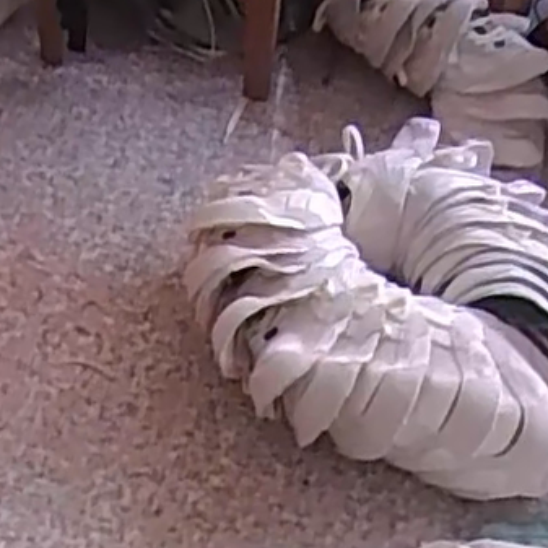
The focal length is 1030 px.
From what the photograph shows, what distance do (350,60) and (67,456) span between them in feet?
2.093

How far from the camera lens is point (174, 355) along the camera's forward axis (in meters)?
0.956

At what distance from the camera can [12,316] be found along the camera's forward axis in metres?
0.963

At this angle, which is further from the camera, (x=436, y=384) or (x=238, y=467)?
(x=238, y=467)

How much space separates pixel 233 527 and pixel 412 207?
12.65 inches

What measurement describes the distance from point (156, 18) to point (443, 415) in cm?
67.0

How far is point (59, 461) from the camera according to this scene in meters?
0.867

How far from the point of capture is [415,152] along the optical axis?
38.74 inches

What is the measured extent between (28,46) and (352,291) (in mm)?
582

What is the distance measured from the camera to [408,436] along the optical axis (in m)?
0.809

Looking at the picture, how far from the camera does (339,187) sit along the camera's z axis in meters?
0.978

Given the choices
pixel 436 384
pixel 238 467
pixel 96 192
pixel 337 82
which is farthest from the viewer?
pixel 337 82

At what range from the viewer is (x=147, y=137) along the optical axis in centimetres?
116.8

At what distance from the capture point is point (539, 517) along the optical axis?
2.845ft

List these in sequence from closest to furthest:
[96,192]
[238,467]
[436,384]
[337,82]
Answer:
[436,384], [238,467], [96,192], [337,82]

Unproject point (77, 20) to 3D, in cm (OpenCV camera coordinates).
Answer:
(-22.5, -29.0, 116.7)

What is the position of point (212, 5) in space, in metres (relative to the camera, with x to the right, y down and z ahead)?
(-0.075, -0.327, 1.240)

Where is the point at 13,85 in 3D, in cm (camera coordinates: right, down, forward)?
(-30.5, -22.1, 120.4)

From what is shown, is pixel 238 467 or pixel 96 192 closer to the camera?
pixel 238 467

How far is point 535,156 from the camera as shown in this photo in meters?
1.107

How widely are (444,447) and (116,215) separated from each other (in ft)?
1.459

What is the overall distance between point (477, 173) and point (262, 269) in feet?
0.820

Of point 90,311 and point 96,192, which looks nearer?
point 90,311
